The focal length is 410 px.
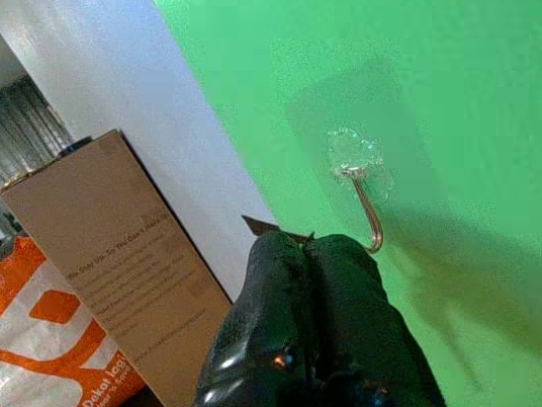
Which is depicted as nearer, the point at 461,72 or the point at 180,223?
the point at 461,72

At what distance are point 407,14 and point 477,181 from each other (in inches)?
1.38

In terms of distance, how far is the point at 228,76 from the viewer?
159 millimetres

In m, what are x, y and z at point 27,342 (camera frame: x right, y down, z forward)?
(-0.379, 0.217, 0.629)

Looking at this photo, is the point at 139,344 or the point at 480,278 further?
the point at 139,344

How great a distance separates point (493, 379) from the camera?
0.365ft

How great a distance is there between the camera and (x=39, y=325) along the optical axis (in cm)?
63.2

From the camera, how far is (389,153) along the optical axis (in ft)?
0.33

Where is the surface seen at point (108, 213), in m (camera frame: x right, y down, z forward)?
(-0.216, 0.013, 0.541)

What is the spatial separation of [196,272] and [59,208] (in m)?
0.20

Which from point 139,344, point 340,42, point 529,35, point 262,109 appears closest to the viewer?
point 529,35

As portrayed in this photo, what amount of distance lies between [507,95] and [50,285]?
70.8 centimetres

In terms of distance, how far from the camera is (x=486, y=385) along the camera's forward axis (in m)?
0.12

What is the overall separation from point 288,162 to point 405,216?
5.8cm

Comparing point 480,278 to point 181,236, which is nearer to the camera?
point 480,278

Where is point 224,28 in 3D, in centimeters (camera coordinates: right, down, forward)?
(-1.6, -5.9, 13.9)

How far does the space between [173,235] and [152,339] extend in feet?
0.49

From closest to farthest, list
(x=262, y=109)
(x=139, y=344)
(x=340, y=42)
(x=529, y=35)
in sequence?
(x=529, y=35), (x=340, y=42), (x=262, y=109), (x=139, y=344)

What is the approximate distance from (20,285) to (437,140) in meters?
0.70

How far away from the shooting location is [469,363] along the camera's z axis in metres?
0.12

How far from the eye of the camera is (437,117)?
83mm

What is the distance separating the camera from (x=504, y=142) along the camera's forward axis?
2.87 inches

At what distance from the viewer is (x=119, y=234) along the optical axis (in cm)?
54.6
